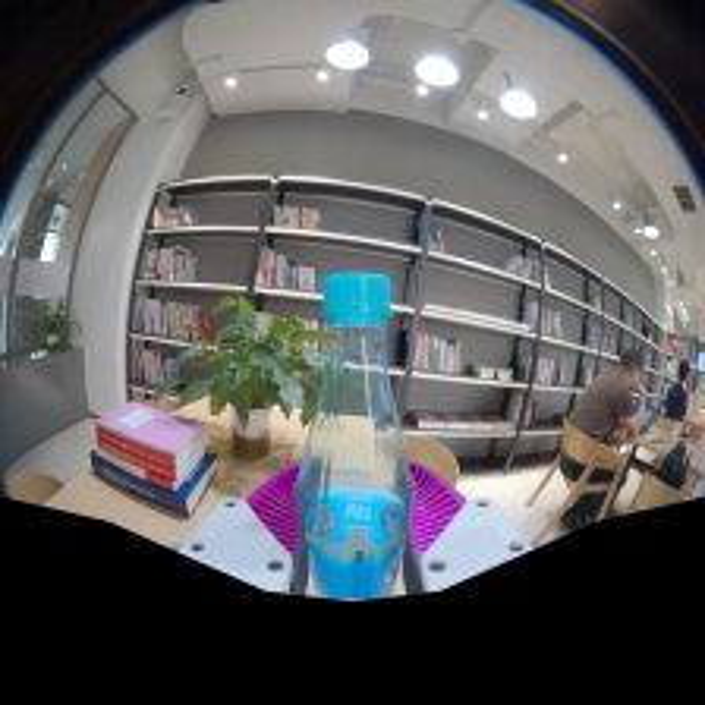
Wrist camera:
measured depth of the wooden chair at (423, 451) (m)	0.893
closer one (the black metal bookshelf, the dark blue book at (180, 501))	dark blue book
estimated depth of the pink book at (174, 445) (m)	0.346
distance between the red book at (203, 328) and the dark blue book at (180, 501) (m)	1.774
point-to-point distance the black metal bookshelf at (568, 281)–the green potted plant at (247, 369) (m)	3.074
